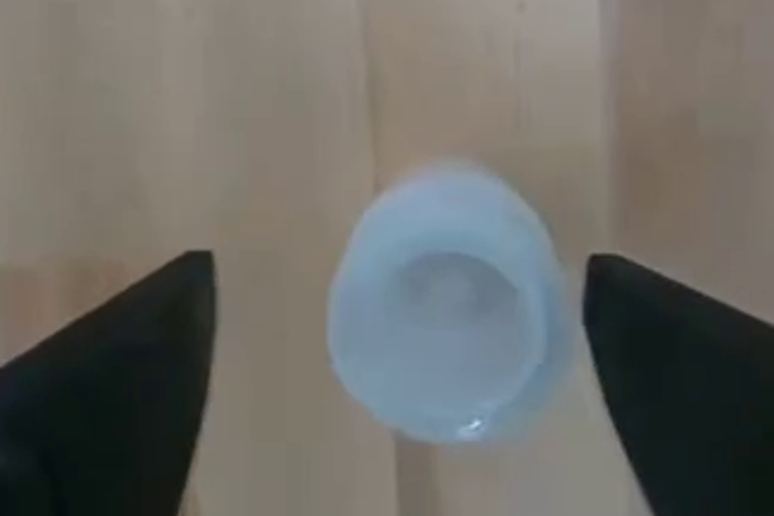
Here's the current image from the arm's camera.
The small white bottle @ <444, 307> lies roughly 2 centimeters from the fingertips.
